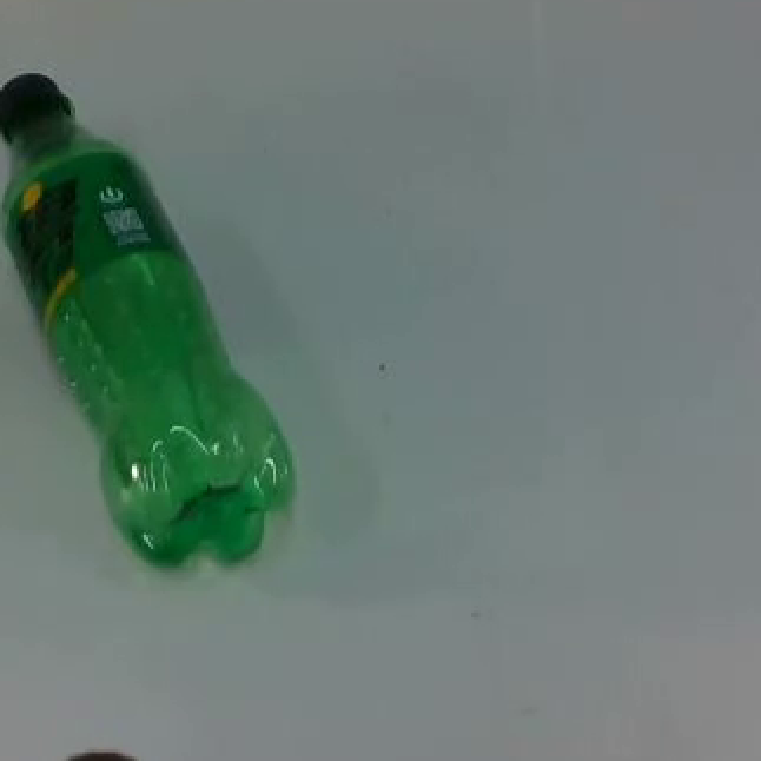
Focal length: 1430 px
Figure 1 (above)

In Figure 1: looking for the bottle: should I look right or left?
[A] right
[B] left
[B] left
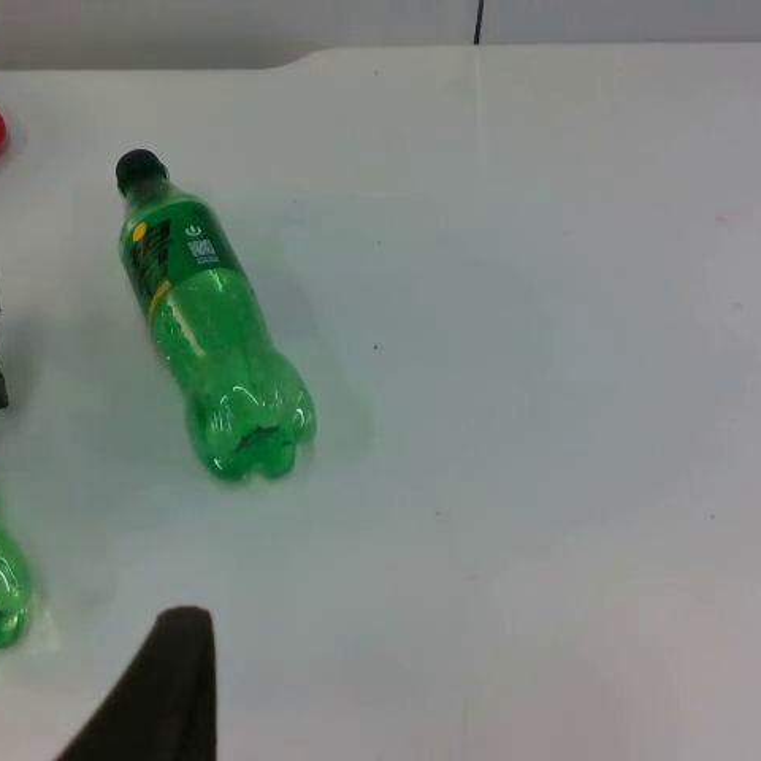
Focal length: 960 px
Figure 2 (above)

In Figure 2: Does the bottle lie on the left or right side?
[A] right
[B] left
[B] left
